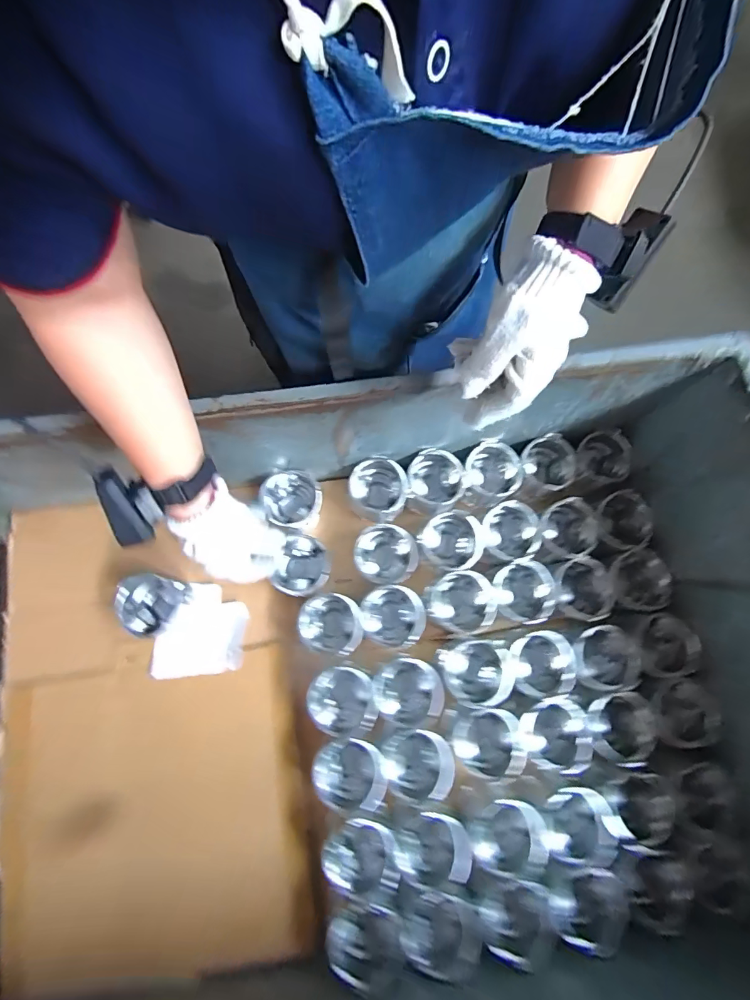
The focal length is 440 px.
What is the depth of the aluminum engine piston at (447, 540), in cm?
69.4
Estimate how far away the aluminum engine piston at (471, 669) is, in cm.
64.3
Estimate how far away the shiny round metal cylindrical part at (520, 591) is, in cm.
68.3
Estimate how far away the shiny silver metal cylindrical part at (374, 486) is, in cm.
72.3
